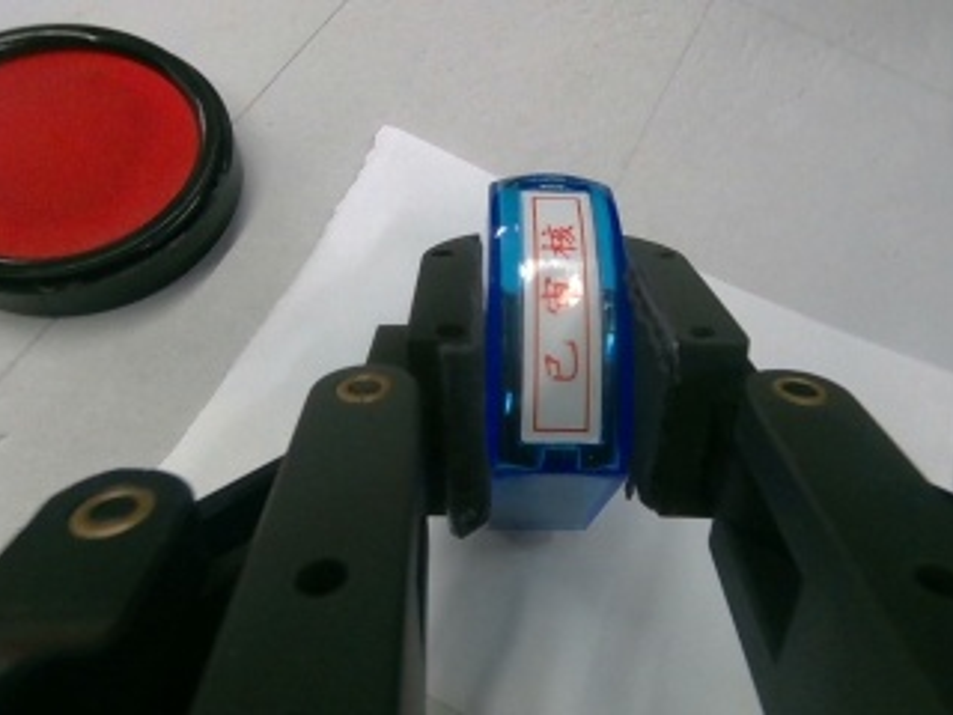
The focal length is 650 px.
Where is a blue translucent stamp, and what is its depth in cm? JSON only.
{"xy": [558, 305], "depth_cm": 8.5}
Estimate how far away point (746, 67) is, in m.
0.190
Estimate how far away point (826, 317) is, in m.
0.157
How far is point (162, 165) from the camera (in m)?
0.137
